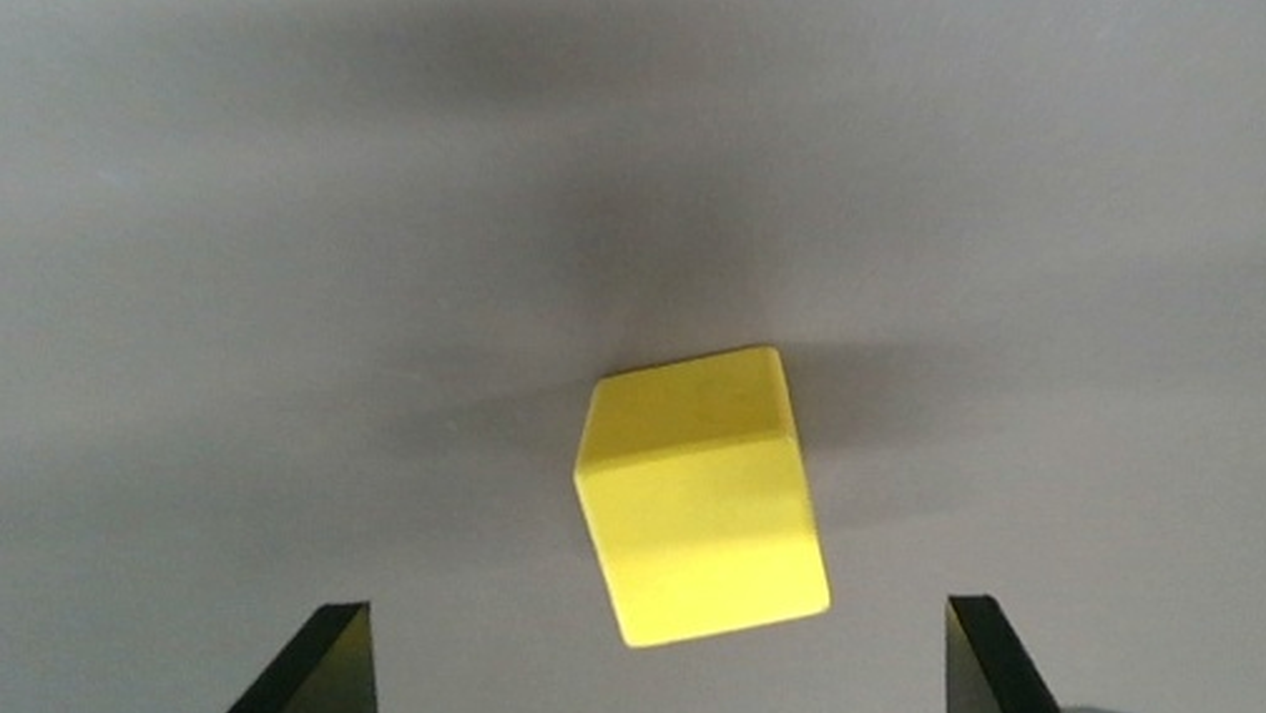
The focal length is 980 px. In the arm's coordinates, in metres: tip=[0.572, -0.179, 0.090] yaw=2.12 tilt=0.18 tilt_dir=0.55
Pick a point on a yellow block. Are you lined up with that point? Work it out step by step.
Yellow block: at (699, 498)
Going straight down, the gripper lands at: (672, 461)
Gap right in the picture ≈ 0.006 m
Gap up in the picture ≈ -0.009 m
Picture right, in the arm's axes = (cos(yaw), sin(yaw)) = (cos(2.12), sin(2.12)) = (-0.522, 0.853)
Picture up, in the arm's axes = (-sin(yaw), cos(yaw)) = (-0.853, -0.522)
Move = gap right × picture right + gap up × picture up = 0.006 × (-0.522, 0.853) + (-0.009) × (-0.853, -0.522) = (0.005, 0.010) m
New position = tip + move = (0.572, -0.179) + (0.005, 0.010) = (0.577, -0.169) m
Distance to move = √(0.005² + 0.010²) = 0.011 m
Lined up (within 0.02 m)? 0.011 < 0.02, so yes
